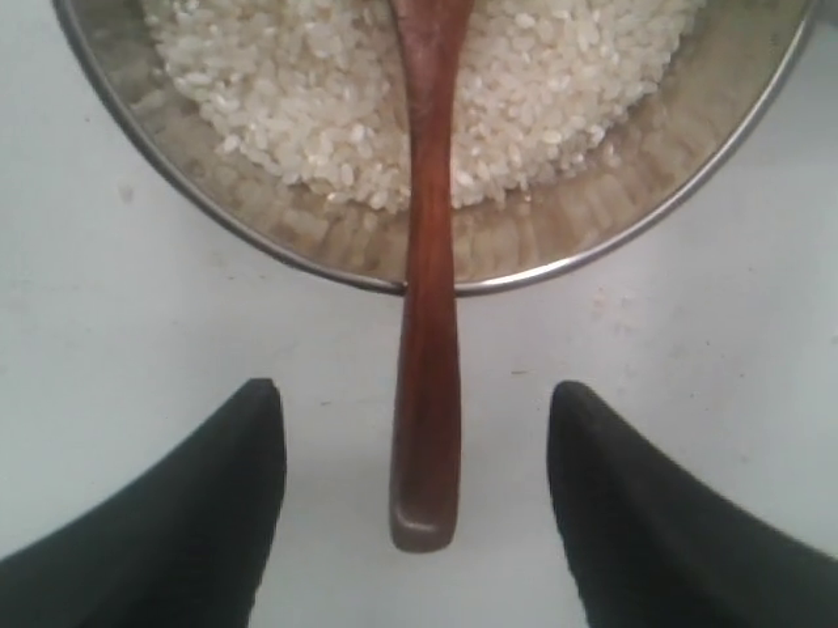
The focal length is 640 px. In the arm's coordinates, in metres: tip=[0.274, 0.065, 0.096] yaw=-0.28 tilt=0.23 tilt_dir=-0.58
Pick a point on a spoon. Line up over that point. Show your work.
Spoon: at (431, 329)
Going straight down, the gripper lands at: (346, 259)
Error right in the picture ≈ 0.008 m
Error up in the picture ≈ 0.017 m (measured in the arm's xy plane; from this camera angle, the point appears below the landing spot)
Picture right, in the arm's axes = (cos(yaw), sin(yaw)) = (cos(-0.28), sin(-0.28)) = (0.961, -0.276)
Picture up, in the arm's axes = (-sin(yaw), cos(yaw)) = (0.276, 0.961)
Move = error right × picture right + error up × picture up = 0.008 × (0.961, -0.276) + 0.017 × (0.276, 0.961) = (0.012, 0.014) m
Target = tip + move = (0.274, 0.065) + (0.012, 0.014) = (0.286, 0.079) m
Distance to move = √(0.012² + 0.014²) = 0.018 m
Lined up already (within 0.02 m)? 0.018 < 0.02, so yes
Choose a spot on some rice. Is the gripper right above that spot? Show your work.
Rice: at (290, 106)
Going straight down, the gripper lands at: (346, 259)
Error right in the picture ≈ -0.017 m
Error up in the picture ≈ 0.056 m
Picture right, in the arm's axes = (cos(yaw), sin(yaw)) = (cos(-0.28), sin(-0.28)) = (0.961, -0.276)
Picture up, in the arm's axes = (-sin(yaw), cos(yaw)) = (0.276, 0.961)
Move = error right × picture right + error up × picture up = -0.017 × (0.961, -0.276) + 0.056 × (0.276, 0.961) = (-0.001, 0.059) m
Target = tip + move = (0.274, 0.065) + (-0.001, 0.059) = (0.273, 0.124) m
Distance to move = √((-0.001)² + 0.059²) = 0.059 m
Lined up (within 0.02 m)? 0.059 ≥ 0.02, so no
